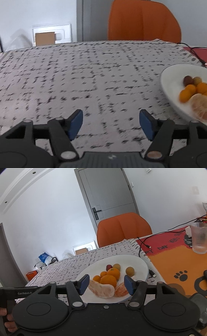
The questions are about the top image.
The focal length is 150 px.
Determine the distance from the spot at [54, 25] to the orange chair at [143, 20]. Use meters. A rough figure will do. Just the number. 1.14
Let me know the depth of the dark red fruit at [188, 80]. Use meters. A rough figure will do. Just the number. 0.29
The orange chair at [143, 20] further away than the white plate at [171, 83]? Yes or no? Yes.
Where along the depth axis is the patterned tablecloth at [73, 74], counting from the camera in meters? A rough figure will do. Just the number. 0.33
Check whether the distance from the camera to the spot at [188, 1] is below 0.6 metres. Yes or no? No.
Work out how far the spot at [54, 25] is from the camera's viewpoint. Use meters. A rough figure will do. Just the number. 1.53
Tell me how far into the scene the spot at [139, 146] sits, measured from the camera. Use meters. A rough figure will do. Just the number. 0.19
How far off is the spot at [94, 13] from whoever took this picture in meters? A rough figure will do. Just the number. 1.53
